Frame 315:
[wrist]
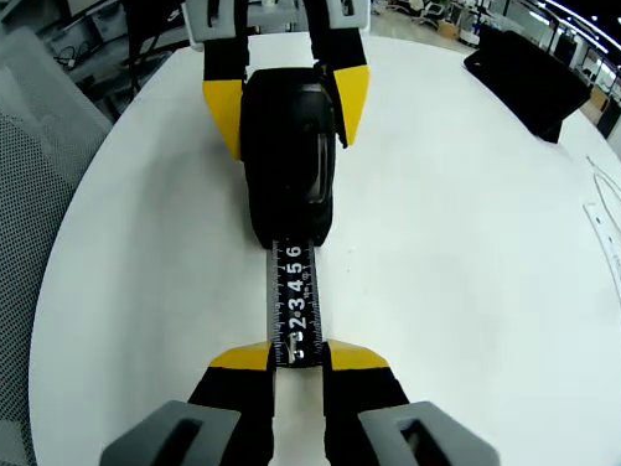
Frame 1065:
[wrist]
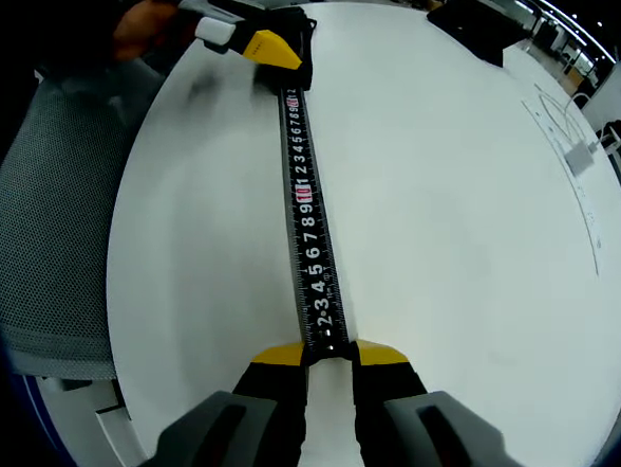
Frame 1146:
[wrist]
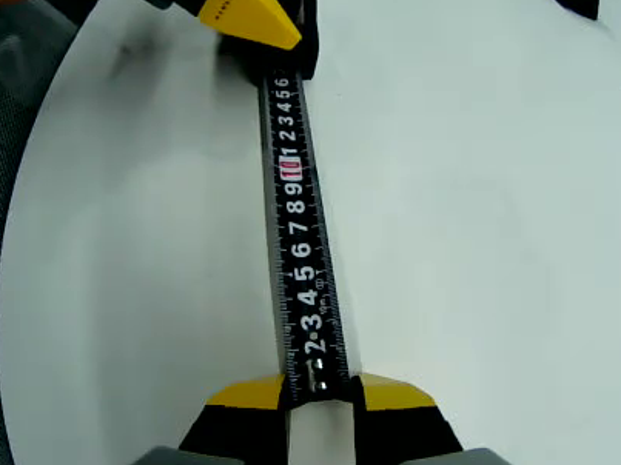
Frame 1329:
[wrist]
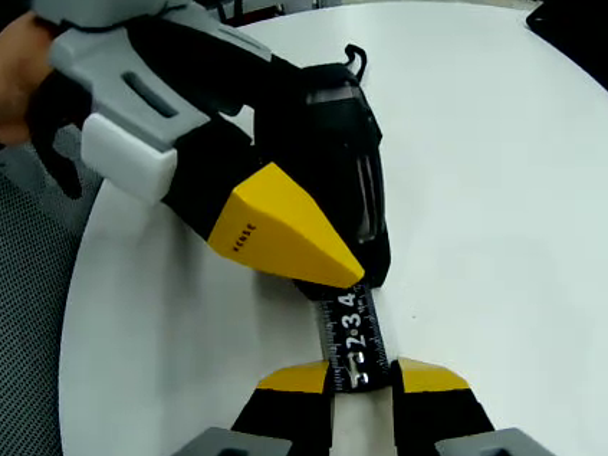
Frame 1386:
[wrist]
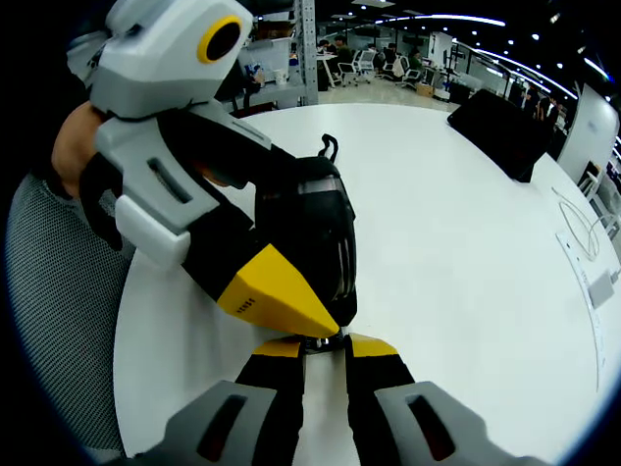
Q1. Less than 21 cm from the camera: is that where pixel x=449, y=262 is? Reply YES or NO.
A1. YES

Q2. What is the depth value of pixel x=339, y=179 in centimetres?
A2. It's 9.2 cm away.

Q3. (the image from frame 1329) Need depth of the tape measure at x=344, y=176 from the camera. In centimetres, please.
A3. About 9.8 cm.

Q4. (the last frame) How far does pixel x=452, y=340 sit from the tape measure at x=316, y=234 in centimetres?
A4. That's roughly 12.4 cm.

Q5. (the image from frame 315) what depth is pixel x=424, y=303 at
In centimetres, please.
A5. Roughly 14.2 cm.

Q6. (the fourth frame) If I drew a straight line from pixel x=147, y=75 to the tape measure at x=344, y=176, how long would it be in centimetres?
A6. Just about 8.2 cm.

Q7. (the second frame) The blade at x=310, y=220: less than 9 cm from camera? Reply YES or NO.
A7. NO

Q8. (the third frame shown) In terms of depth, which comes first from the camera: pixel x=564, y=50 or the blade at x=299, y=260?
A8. The blade at x=299, y=260.

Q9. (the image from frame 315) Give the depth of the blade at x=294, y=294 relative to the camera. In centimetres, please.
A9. Its depth is about 13.1 cm.

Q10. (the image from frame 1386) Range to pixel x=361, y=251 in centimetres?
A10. Looks like 16.1 cm.

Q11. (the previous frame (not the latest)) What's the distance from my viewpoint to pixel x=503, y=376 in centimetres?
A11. About 10.4 cm.

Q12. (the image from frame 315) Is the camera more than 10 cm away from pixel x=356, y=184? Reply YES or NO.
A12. YES

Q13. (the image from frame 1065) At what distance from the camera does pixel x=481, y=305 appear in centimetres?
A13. The camera is 12.0 cm from pixel x=481, y=305.

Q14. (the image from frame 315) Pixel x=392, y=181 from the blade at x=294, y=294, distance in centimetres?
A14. Just about 11.5 cm.

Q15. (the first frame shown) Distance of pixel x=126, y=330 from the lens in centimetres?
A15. About 12.2 cm.

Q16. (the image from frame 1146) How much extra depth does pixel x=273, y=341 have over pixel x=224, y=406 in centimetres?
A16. Close to 5.1 cm.

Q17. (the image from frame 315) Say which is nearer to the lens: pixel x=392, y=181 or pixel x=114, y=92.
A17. Pixel x=392, y=181 is closer.

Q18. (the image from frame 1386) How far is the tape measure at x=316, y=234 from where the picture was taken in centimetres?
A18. Looks like 8.1 cm.

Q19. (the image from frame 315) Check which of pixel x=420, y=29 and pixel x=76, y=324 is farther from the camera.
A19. Pixel x=420, y=29, I'd say.

